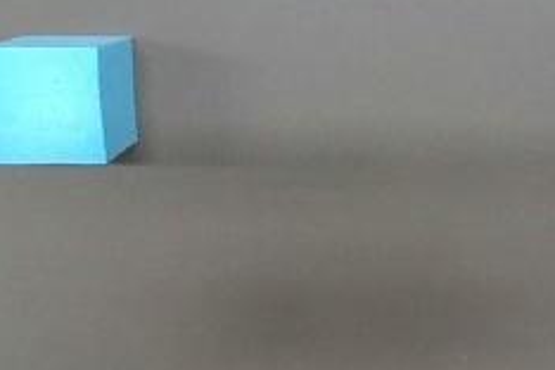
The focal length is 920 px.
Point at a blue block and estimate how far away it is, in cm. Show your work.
Position in the image: (58, 93)
Endpoints: (56, 36), (56, 162)
Size in pixels = 162 - 36 = 126 px
True size ~ 6.3 cm
Depth = focal length * true size / size in pixels = 920 * 6.3 / 126 = 46.0 cm
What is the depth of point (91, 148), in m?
0.47
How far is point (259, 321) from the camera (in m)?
0.55
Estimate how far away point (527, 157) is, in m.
0.52
